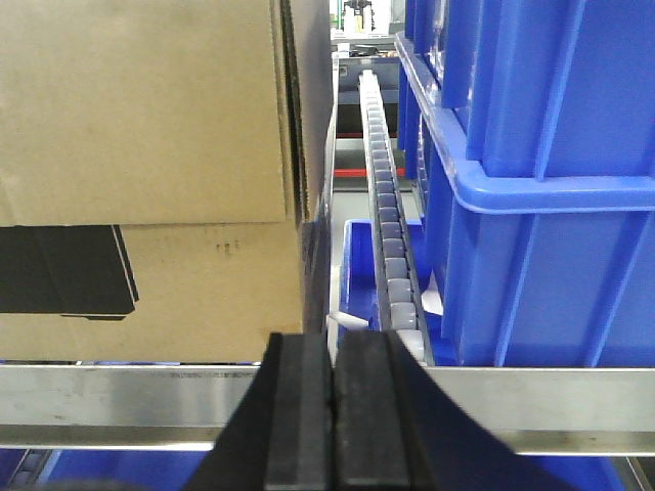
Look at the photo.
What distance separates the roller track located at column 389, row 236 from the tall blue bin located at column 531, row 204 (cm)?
30.2
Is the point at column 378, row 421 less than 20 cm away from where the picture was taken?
Yes.
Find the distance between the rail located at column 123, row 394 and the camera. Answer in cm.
40.0
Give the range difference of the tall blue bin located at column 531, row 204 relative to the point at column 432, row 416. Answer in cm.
21.0
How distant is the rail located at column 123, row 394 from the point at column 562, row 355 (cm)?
33.1
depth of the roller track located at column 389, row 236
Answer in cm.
58.8
